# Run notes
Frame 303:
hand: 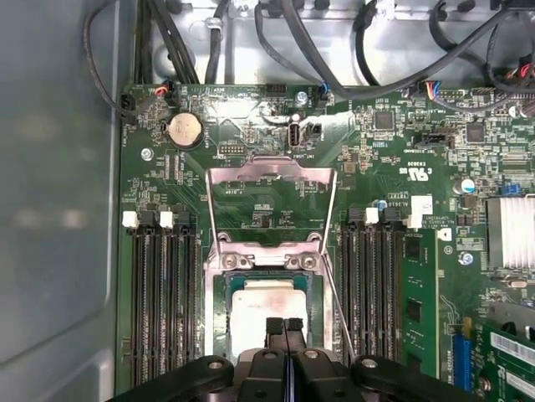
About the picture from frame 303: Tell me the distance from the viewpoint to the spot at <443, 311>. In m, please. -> 0.200 m
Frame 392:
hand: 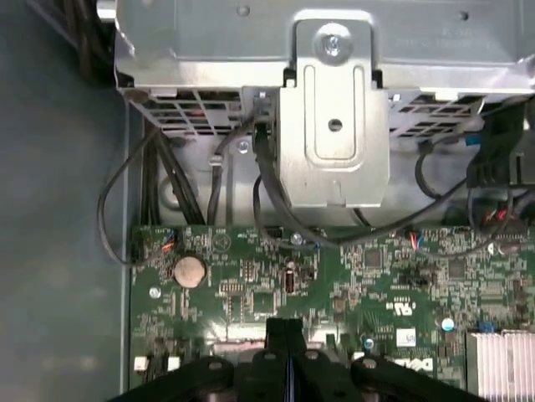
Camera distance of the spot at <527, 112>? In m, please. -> 0.155 m
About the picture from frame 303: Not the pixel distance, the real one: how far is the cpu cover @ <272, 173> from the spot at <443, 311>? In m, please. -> 0.133 m
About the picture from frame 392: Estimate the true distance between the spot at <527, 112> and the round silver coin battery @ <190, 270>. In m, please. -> 0.202 m
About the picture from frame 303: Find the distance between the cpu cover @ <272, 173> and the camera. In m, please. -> 0.201 m
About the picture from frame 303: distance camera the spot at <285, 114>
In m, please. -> 0.205 m
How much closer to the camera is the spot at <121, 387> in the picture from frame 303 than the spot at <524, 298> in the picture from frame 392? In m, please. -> 0.031 m
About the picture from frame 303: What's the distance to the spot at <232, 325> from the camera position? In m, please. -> 0.189 m
